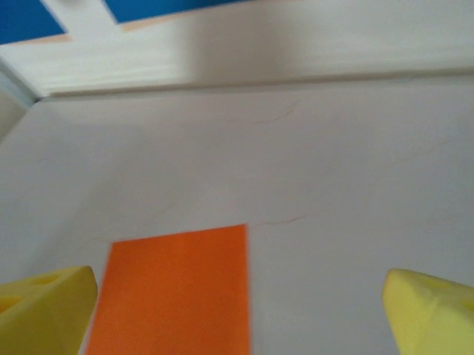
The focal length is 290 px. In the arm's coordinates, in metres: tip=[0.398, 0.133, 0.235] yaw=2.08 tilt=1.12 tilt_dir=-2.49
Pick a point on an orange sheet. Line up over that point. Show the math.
Orange sheet: at (173, 299)
Spot straight below the gripper: (303, 352)
Error right in the picture ≈ -0.140 m
Error up in the picture ≈ 0.055 m
Picture right, in the arm's axes = (cos(yaw), sin(yaw)) = (cos(2.08), sin(2.08)) = (-0.487, 0.873)
Picture up, in the arm's axes = (-sin(yaw), cos(yaw)) = (-0.873, -0.487)
Move = error right × picture right + error up × picture up = -0.140 × (-0.487, 0.873) + 0.055 × (-0.873, -0.487) = (0.020, -0.149) m
New position = tip + move = (0.398, 0.133) + (0.020, -0.149) = (0.418, -0.016) m
Length of the move = √(0.020² + (-0.149)²) = 0.150 m
Lined up before the move (within 0.02 m)? 0.150 ≥ 0.02, so no
